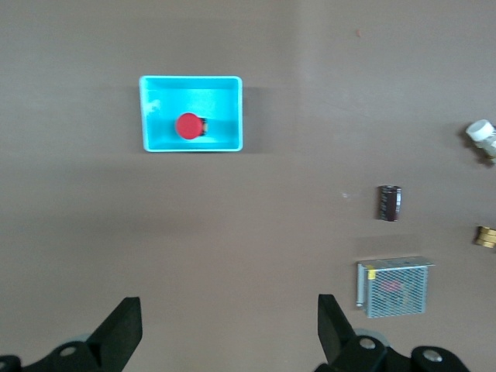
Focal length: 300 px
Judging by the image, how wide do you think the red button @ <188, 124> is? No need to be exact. Something like 4 cm.
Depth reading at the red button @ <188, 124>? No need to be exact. I'd estimate 43 cm.
